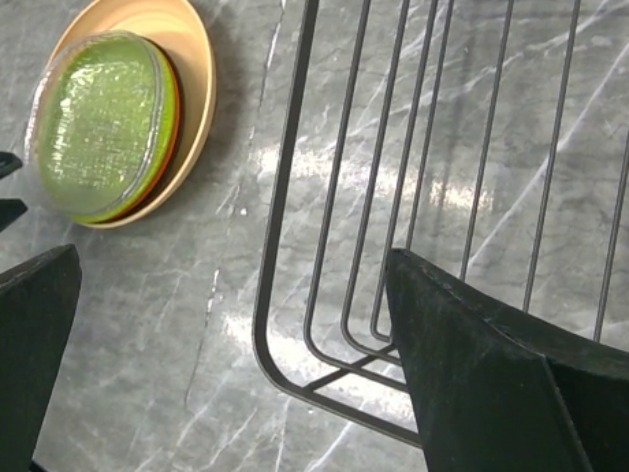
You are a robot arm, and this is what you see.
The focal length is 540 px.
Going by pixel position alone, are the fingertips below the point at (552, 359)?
No.

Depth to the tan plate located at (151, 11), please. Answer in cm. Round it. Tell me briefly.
44 cm, roughly.

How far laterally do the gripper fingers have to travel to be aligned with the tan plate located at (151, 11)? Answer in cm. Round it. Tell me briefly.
8 cm to the left, roughly.

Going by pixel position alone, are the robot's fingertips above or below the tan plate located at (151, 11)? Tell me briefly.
The robot's fingertips appear below the tan plate located at (151, 11) in the frame.

